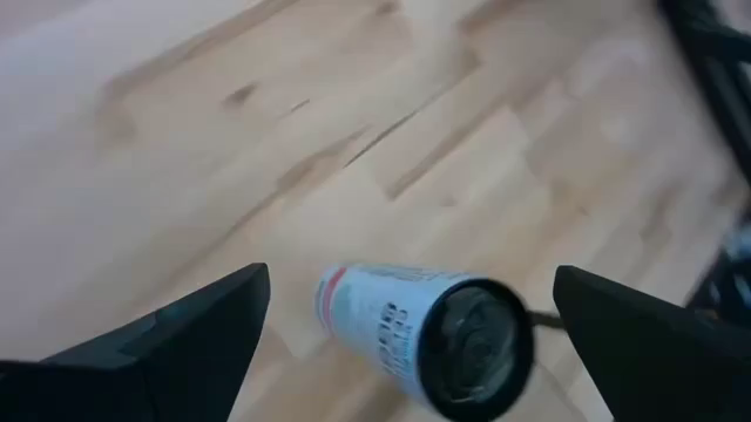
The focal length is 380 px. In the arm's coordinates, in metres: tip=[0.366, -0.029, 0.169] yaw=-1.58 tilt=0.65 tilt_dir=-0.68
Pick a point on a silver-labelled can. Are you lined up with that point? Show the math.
Silver-labelled can: pixel (437, 322)
Going straight down, the gripper lands at: (288, 275)
Error right in the picture ~ 0.022 m
Error up in the picture ~ -0.016 m
Picture right, in the arm's axes = (cos(yaw), sin(yaw)) = (cos(-1.58), sin(-1.58)) = (-0.009, -1.000)
Picture up, in the arm's axes = (-sin(yaw), cos(yaw)) = (1.000, -0.009)
Move = error right * picture right + error up * picture up = 0.022 * (-0.009, -1.000) + (-0.016) * (1.000, -0.009) = (-0.016, -0.022) m
Goal = tip + move = (0.366, -0.029) + (-0.016, -0.022) = (0.350, -0.051) m
Distance to move = sqrt((-0.016)**2 + (-0.022)**2) = 0.027 m
Lined up (within 0.02 m)? 0.027 >= 0.02, so no
